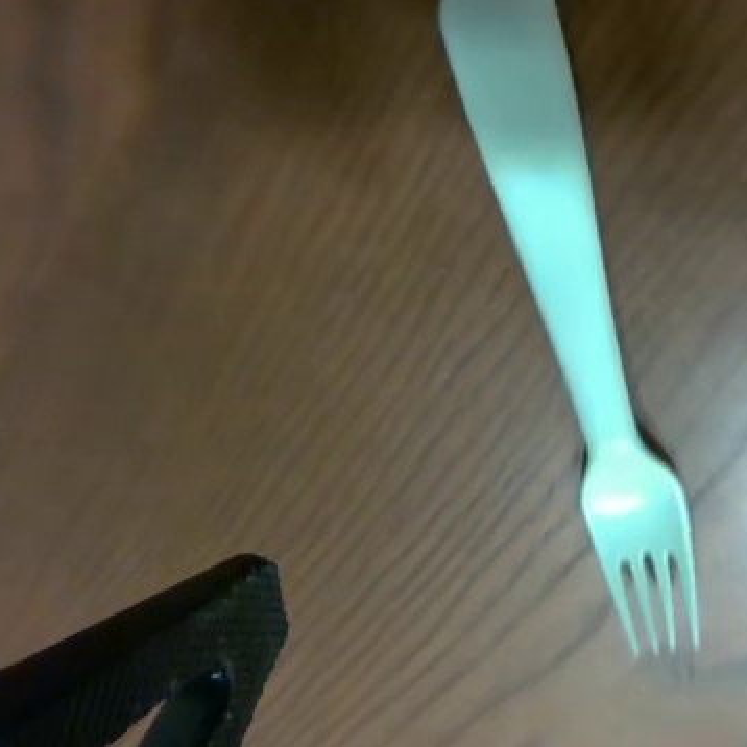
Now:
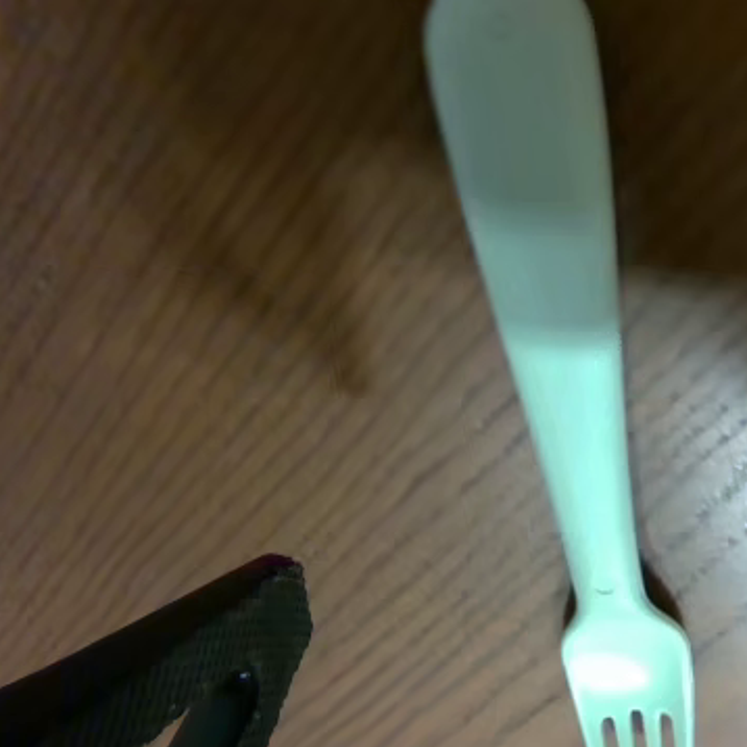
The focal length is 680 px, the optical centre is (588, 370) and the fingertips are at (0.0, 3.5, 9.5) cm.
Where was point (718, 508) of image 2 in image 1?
[695, 365]
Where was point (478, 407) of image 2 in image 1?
[501, 297]
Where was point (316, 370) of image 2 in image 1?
[374, 280]
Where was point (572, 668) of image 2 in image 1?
[592, 516]
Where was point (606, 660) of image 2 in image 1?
[617, 504]
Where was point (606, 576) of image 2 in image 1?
[609, 425]
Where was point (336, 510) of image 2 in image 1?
[398, 398]
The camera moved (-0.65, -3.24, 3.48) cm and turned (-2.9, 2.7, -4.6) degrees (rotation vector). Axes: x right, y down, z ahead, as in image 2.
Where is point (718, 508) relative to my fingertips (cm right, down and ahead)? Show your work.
In image 1: (695, 365)
Lens distortion: small
Corrected for the turn = (695, 365) rotated by (2.9, -2.7, 4.6) degrees = (664, 338)
Shift in y = 338 - 508 = -170 px
Pixels from centre = 338 - 370 = -32 px
Depth = (focal length * move down - pixels from centre * move ahead) / shift = (680 * (-3.24) - (-32) * 3.48) / (-170) = (-2203.2 - (-111.36)) / (-170) = -2091.84 / (-170) = 12.3 cm
Right of the camera = (x - centre x) * depth / focal length = (718 - 588) * 12.3 / 680 = 2.4 cm
Down from the camera = (y - centre y) * depth / focal length = (508 - 370) * 12.3 / 680 = 2.5 cm
Offset = (right, down, depth) - fingertips = (2.4, 2.5, 12.3) - (0.0, 3.5, 9.5) = (2.4, -1.0, 2.8) cm
Between the fingers? no
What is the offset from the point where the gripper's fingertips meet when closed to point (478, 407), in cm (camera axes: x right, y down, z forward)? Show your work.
In image 1: (501, 297)
Lens distortion: small
Corrected for the turn = (501, 297) rotated by (2.9, -2.7, 4.6) degrees = (475, 253)
Shift in y = 253 - 407 = -154 px
Pixels from centre = 253 - 370 = -117 px
Depth = (focal length * move down - pixels from centre * move ahead) / shift = (680 * (-3.24) - (-117) * 3.48) / (-154) = (-2203.2 - (-407.16)) / (-154) = -1796.04 / (-154) = 11.7 cm
Right of the camera = (x - centre x) * depth / focal length = (478 - 588) * 11.7 / 680 = -1.9 cm
Down from the camera = (y - centre y) * depth / focal length = (407 - 370) * 11.7 / 680 = 0.6 cm
Offset = (right, down, depth) - fingertips = (-1.9, 0.6, 11.7) - (0.0, 3.5, 9.5) = (-1.9, -2.9, 2.2) cm
Between the fingers? no
